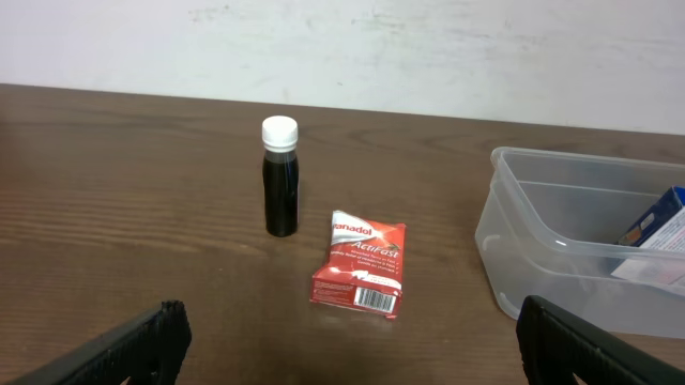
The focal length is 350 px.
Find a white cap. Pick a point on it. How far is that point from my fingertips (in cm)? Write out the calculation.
Where the fingertips would meet: at (340, 316), depth ≈ 9.5 cm
White cap: at (279, 126), depth ≈ 28.9 cm
Forward = object depth − fingertip depth = 28.9 − 9.5 = 19.4 cm
Right of the fingertips ≈ -5.3 cm
Down from the fingertips ≈ -8.9 cm
Distance = √(forward² + right² + down²) = √(19.4² + (-5.3)² + (-8.9)²) = 22.0 cm
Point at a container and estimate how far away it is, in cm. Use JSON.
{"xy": [567, 198], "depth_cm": 34.6}
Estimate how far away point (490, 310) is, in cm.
29.6
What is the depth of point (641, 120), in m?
0.613
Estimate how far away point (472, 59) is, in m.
0.539
